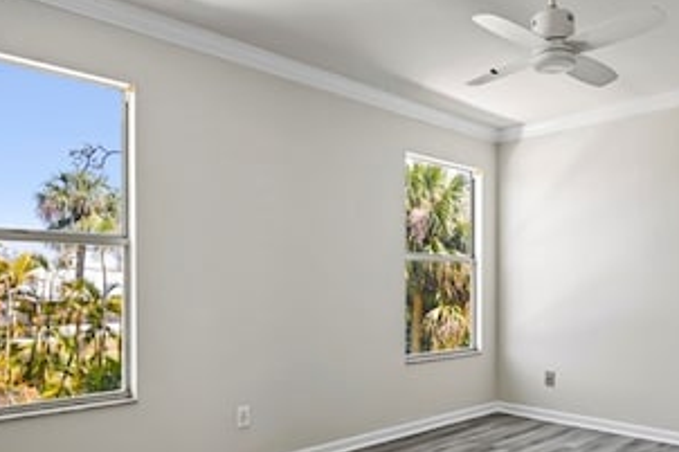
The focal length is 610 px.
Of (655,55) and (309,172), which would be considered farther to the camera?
(309,172)

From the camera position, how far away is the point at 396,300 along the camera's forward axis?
4.76 m

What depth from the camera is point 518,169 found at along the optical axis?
5.49 meters

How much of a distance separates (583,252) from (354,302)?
1.99 meters

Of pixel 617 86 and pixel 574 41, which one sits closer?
pixel 574 41

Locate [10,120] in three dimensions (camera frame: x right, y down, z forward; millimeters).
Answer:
(-1520, -479, 3353)

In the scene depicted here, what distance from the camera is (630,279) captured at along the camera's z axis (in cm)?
451

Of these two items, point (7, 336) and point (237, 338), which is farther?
point (237, 338)

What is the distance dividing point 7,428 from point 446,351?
10.4 feet

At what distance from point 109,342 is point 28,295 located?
0.44 metres

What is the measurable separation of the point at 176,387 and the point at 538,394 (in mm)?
3095

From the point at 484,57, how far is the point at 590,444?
286 cm

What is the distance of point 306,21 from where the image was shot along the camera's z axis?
364 centimetres

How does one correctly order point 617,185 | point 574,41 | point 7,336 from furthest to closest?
point 617,185 > point 7,336 > point 574,41

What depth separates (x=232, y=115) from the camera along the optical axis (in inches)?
158

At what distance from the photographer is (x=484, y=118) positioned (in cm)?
529

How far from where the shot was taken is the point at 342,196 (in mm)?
4497

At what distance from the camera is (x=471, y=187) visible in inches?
220

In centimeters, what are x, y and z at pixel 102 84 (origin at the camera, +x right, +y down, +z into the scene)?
(-120, -72, 362)

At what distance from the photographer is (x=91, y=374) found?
11.3 feet

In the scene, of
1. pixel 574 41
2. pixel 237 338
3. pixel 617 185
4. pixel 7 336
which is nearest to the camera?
pixel 574 41

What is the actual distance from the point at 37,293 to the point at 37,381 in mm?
434

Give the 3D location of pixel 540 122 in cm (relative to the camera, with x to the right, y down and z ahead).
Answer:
(180, -90, 527)
